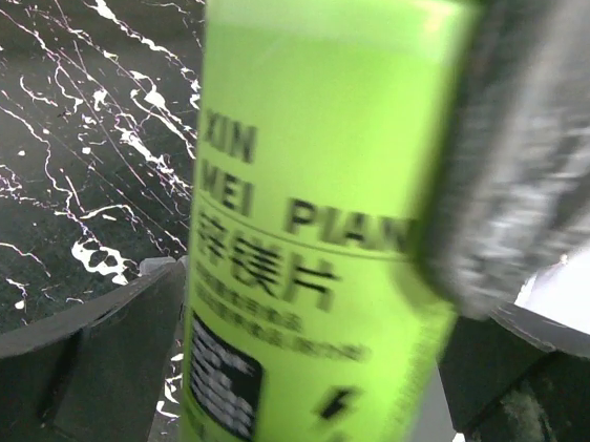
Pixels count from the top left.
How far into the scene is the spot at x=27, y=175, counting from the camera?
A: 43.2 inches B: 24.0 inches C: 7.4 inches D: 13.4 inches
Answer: D
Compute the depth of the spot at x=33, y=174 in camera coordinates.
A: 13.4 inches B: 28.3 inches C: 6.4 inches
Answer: A
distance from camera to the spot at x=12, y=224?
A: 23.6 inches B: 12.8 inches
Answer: B
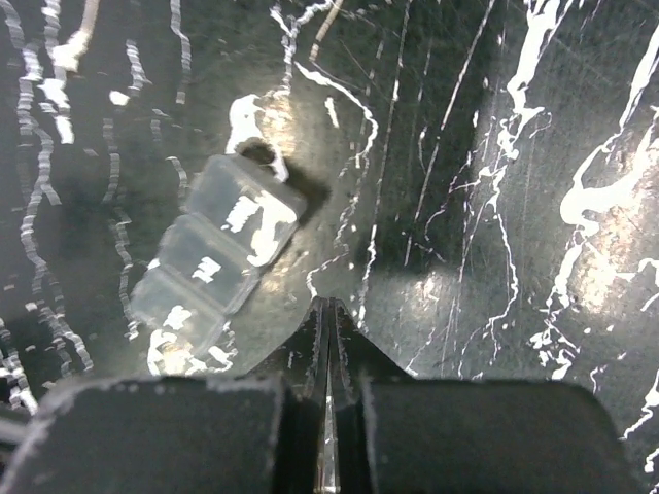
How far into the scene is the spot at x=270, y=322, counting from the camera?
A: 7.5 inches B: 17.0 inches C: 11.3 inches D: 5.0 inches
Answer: A
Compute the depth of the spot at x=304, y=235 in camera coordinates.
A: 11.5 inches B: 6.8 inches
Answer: B
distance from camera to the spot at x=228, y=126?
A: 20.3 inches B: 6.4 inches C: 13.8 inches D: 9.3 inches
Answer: B
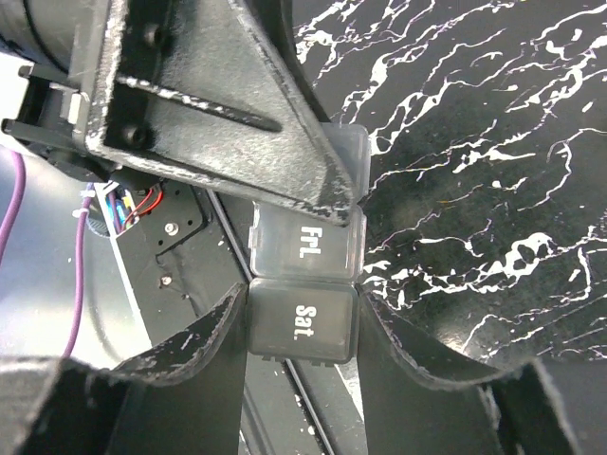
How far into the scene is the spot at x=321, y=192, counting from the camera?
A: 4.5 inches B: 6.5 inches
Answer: A
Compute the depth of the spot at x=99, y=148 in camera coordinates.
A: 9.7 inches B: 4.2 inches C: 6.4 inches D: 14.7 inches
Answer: B
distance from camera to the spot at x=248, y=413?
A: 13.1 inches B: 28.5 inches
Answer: A
